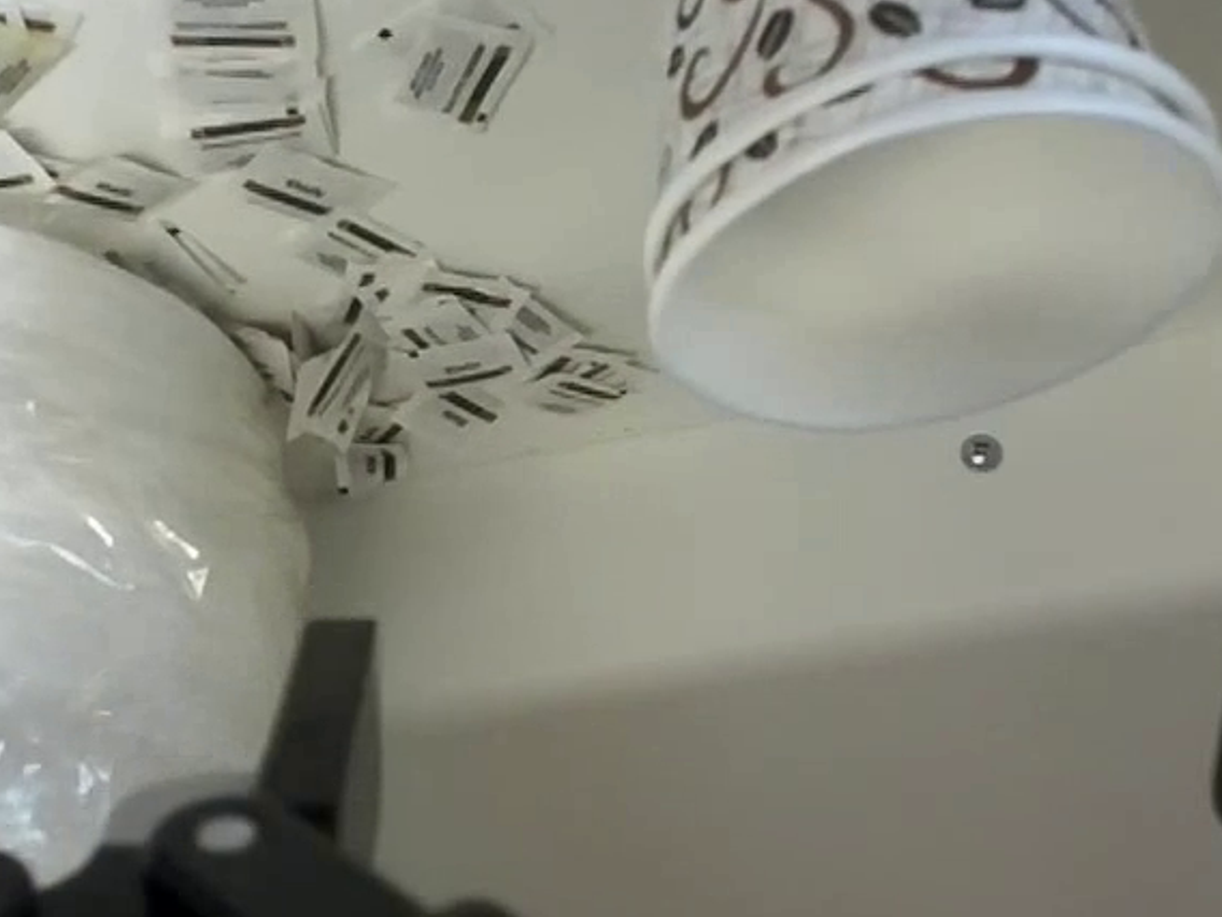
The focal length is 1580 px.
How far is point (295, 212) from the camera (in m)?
0.413
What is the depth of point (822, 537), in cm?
51.9
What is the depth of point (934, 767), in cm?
48.5
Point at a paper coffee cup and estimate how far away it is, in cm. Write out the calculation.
Position in the image: (943, 216)
Opposite edges: (665, 76), (1182, 76)
Apparent size = 1182 − 665 = 517 px
True size ≈ 7.5 cm
Distance = focal length × true size / apparent size = 1580 × 7.5 / 517 = 22.9 cm
